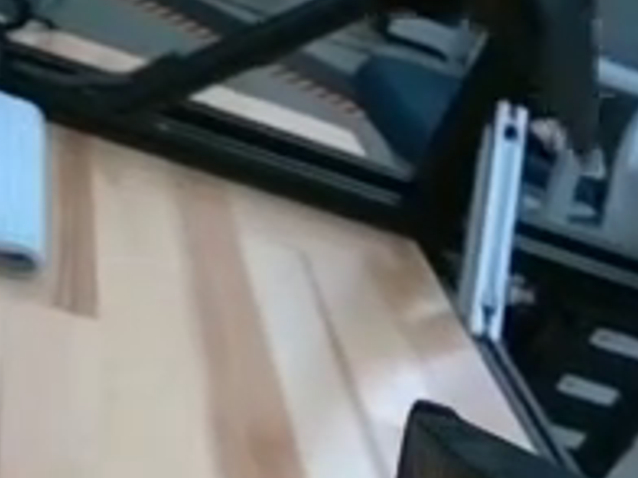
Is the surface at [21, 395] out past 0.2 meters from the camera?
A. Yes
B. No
A
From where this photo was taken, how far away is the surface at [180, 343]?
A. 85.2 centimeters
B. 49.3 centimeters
B
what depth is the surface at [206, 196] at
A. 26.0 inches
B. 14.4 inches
A
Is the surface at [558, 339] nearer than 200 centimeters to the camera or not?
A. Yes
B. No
A
